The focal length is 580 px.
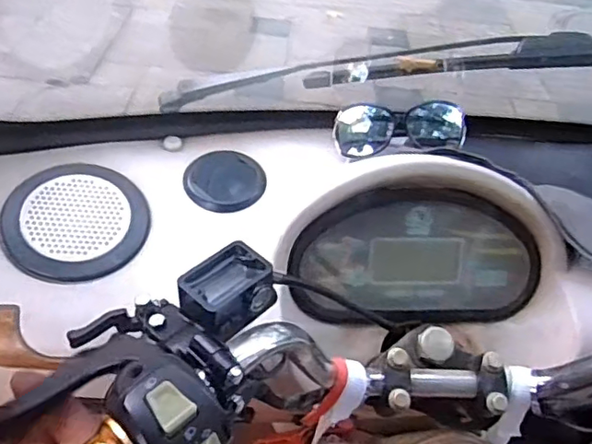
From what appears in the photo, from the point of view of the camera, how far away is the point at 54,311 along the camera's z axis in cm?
47.3

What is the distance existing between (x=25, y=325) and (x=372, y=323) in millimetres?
306

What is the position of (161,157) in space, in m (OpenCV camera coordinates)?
(-0.136, -0.065, 0.583)

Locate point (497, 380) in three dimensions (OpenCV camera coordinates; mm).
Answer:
(166, 130, 474)

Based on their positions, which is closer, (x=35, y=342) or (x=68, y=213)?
(x=35, y=342)

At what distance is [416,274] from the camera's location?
1.846 feet

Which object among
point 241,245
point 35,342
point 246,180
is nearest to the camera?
point 241,245

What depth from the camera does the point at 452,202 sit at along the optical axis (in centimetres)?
54.8

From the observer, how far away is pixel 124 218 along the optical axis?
0.526m

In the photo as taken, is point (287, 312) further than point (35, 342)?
Yes

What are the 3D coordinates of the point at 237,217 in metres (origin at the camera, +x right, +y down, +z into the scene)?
(-0.056, -0.004, 0.559)

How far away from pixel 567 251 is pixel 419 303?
14.9cm

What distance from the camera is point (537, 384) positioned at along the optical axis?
1.535 feet

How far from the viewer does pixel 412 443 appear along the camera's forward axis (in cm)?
57.1

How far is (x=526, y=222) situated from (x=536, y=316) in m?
0.090

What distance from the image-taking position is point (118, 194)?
0.540 m

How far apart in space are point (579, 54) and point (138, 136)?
16.63 inches

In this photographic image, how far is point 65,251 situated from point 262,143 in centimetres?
22.8

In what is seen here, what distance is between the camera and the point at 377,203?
0.537 meters

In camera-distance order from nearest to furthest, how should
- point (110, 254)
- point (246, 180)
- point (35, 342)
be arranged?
point (35, 342) → point (110, 254) → point (246, 180)

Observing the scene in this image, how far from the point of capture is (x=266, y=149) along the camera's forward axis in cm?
60.8

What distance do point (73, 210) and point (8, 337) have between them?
0.398 ft
